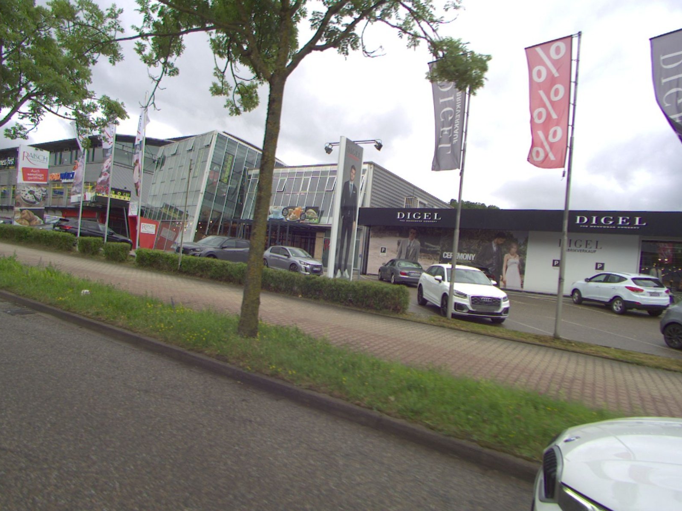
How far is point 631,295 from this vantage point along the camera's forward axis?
17.2 metres

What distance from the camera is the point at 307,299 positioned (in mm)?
12959

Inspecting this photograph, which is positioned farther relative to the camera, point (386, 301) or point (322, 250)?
point (322, 250)

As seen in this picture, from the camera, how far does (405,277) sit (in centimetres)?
2203

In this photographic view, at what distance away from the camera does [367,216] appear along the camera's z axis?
2746 centimetres

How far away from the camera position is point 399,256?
91.0ft

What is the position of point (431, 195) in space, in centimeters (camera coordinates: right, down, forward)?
(884, -567, 4165)

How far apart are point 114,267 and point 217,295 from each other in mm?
7288

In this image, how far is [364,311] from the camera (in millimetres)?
11646

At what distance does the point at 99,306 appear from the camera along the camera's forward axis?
25.1 feet

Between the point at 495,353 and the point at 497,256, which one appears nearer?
the point at 495,353

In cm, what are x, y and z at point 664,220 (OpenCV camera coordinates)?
(1463, -151, 1933)

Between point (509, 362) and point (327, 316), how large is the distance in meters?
4.41

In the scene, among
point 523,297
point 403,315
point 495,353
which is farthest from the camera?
point 523,297

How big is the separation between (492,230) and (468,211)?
6.78ft

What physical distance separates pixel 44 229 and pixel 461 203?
2223 centimetres

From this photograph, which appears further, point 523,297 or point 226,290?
point 523,297

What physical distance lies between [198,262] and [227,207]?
22.3 m

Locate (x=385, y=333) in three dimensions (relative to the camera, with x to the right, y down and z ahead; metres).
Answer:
(0.94, 1.60, 8.90)

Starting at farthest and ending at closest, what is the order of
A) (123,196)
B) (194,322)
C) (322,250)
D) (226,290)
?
(123,196) → (322,250) → (226,290) → (194,322)

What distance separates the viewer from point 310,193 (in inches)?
1321

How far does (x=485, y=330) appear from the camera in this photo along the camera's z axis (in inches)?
405

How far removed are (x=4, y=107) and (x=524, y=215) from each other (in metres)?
22.2
